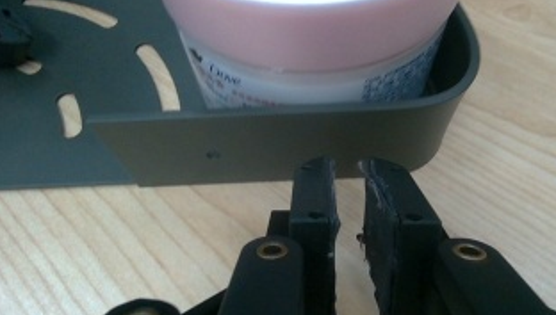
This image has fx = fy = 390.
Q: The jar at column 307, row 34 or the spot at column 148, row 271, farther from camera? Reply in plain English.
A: That would be the spot at column 148, row 271.
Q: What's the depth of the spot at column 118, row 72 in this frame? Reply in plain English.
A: 0.181 m from the camera.
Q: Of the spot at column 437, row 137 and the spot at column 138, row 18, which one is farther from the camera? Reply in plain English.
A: The spot at column 138, row 18, by depth.
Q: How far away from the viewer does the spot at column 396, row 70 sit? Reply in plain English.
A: Looks like 0.110 m.
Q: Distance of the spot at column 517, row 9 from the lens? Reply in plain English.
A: Its depth is about 0.187 m.
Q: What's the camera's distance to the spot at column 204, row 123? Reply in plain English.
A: Roughly 0.115 m.
